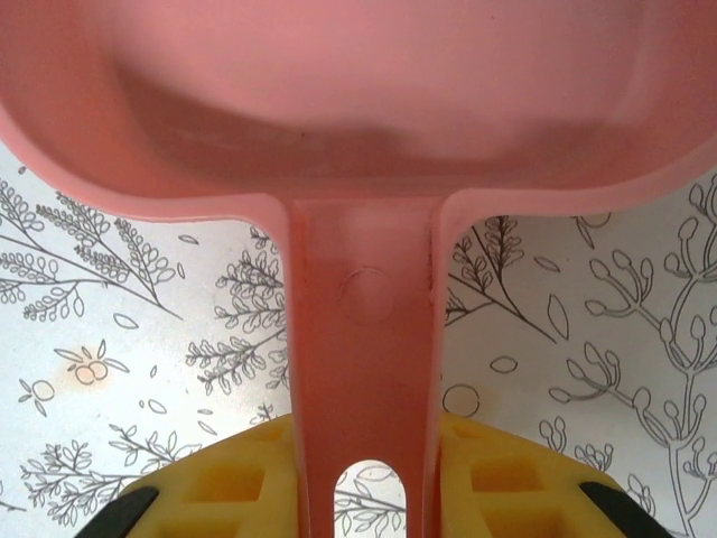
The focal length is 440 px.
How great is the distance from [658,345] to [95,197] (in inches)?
4.81

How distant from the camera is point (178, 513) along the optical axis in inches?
2.41

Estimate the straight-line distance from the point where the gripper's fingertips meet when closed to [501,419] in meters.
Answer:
0.037

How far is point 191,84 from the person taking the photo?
99mm

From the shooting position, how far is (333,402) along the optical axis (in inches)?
2.87

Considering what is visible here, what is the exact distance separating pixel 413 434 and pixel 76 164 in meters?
0.074

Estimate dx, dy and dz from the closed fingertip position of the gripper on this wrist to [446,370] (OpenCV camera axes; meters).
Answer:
(0.020, -0.011, 0.014)

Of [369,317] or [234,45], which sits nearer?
[369,317]

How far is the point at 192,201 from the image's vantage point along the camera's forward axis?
6.8 centimetres

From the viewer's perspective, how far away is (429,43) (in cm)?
9.5

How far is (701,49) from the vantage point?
8.0cm

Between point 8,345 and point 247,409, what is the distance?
6.5 centimetres

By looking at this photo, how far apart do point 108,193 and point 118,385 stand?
6.4 cm

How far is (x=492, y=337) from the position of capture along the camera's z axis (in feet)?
0.346

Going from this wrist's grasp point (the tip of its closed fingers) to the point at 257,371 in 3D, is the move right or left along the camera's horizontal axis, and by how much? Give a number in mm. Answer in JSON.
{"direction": "left", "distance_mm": 27}

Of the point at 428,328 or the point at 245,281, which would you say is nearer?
the point at 428,328

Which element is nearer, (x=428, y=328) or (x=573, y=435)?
(x=428, y=328)

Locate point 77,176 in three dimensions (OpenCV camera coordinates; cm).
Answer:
(-4.6, -1.5, 7.1)

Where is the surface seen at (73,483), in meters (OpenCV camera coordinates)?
(-0.078, 0.058, 0.117)

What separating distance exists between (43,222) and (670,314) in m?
0.154

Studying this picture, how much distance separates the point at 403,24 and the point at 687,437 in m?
0.119

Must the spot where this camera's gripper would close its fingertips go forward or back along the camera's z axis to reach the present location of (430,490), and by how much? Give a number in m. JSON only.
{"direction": "back", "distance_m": 0.022}

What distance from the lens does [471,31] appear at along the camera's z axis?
0.094m

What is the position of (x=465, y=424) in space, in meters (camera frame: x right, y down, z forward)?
(0.020, 0.030, 0.084)

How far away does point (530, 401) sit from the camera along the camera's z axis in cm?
10.7
